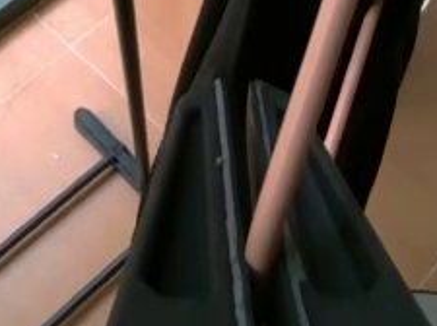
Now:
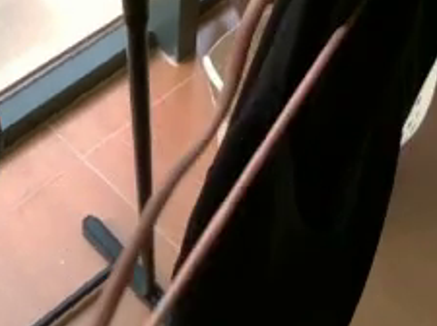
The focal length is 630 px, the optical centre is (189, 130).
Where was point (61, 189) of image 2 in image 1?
[50, 80]
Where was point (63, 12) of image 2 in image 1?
out of view
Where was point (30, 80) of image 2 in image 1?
out of view
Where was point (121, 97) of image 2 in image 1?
out of view
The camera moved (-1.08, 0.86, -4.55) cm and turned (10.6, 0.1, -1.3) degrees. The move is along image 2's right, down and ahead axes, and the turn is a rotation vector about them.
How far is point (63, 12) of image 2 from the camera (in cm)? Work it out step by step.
In image 1: out of view, so can't triangulate
Estimated depth ~ 147.1 cm
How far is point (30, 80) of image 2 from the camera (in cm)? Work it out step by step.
In image 1: out of view, so can't triangulate
Estimated depth ~ 144.2 cm
